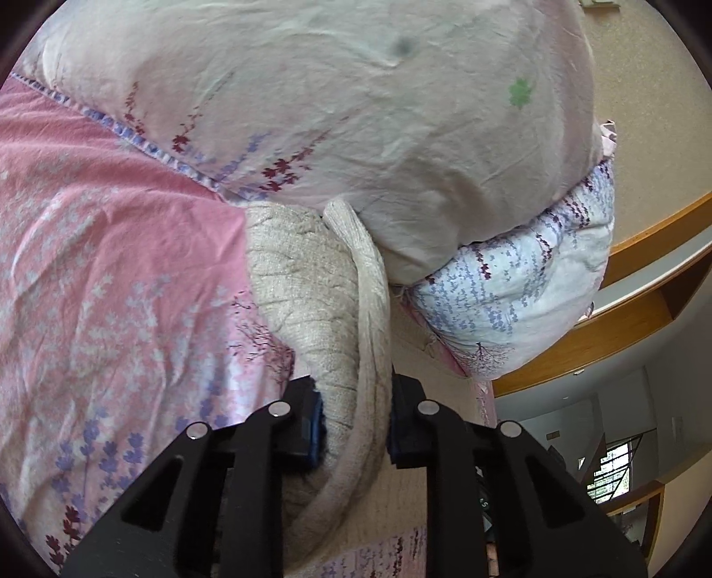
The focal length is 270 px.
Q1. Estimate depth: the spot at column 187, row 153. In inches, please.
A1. Its depth is about 5.0 inches.

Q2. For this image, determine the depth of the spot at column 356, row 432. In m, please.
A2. About 0.081 metres.

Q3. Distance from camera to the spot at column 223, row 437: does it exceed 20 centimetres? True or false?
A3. false

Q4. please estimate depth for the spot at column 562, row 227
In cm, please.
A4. Its depth is about 26.3 centimetres.

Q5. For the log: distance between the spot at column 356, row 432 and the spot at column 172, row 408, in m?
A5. Looks like 0.097 metres.

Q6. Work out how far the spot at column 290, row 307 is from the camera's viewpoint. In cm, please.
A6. The depth is 11.6 centimetres.

